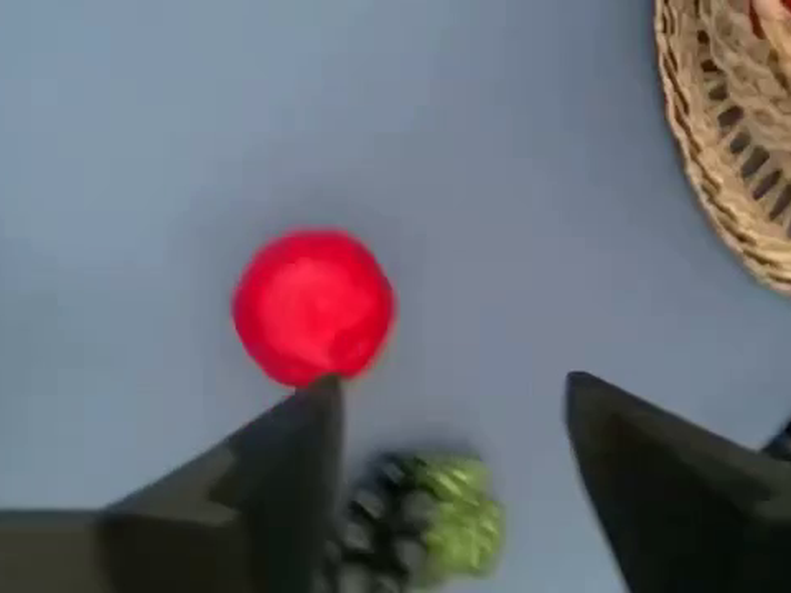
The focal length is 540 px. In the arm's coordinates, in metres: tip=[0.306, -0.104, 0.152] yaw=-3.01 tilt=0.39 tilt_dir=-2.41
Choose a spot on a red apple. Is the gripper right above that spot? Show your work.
Red apple: at (313, 308)
Spot straight below the gripper: (348, 320)
Gap right in the image ≈ -0.012 m
Gap up in the image ≈ 0.005 m
Image right, in the arm's axes = (cos(yaw), sin(yaw)) = (cos(-3.01), sin(-3.01)) = (-0.991, -0.131)
Image up, in the arm's axes = (-sin(yaw), cos(yaw)) = (0.131, -0.991)
Move = gap right × image right + gap up × image up = -0.012 × (-0.991, -0.131) + 0.005 × (0.131, -0.991) = (0.013, -0.003) m
Goal = tip + move = (0.306, -0.104) + (0.013, -0.003) = (0.319, -0.107) m
Length of the move = √(0.013² + (-0.003)²) = 0.013 m
Lined up (within 0.02 m)? 0.013 < 0.02, so yes
